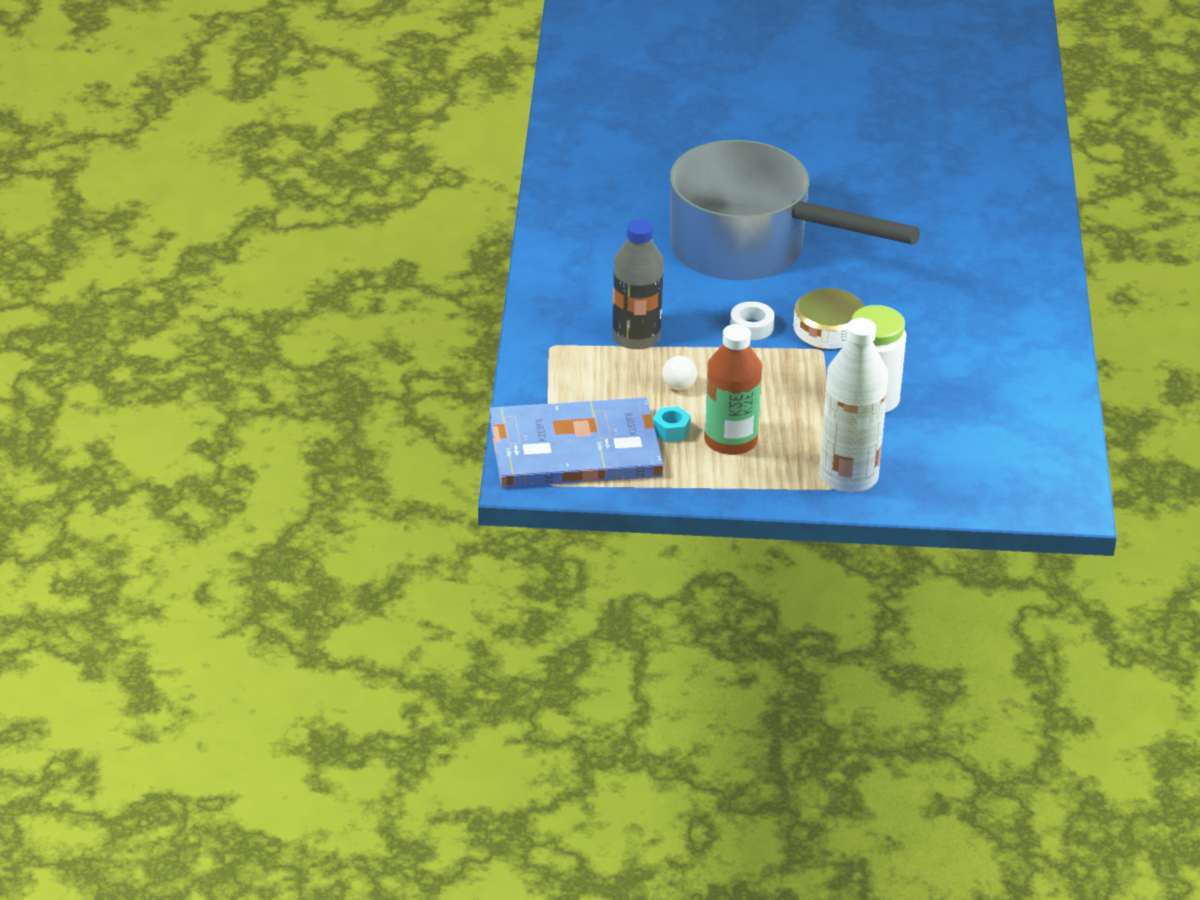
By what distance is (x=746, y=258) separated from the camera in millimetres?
3813

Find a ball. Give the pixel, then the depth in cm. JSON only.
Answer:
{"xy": [679, 373], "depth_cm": 363.2}

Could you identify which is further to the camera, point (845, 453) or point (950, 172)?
point (950, 172)

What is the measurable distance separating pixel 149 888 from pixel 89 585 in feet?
1.987

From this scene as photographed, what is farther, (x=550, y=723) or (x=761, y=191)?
(x=550, y=723)

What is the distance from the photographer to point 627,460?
352.7 cm

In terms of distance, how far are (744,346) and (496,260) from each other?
1.671 metres

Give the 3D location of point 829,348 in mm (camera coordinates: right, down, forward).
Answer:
(272, -120, 3721)

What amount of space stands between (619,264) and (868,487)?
1.326ft

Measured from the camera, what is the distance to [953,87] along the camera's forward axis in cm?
419.0

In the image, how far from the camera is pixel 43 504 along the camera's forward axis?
4613 mm

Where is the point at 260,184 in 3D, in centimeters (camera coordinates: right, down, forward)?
(-57.1, -44.7, 528.1)

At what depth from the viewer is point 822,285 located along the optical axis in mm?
3829

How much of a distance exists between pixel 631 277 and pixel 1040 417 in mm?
501

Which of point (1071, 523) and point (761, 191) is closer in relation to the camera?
point (1071, 523)

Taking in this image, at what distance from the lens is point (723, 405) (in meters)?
3.525

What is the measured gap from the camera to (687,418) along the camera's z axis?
3584 mm

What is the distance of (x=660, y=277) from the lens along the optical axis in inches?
144.60
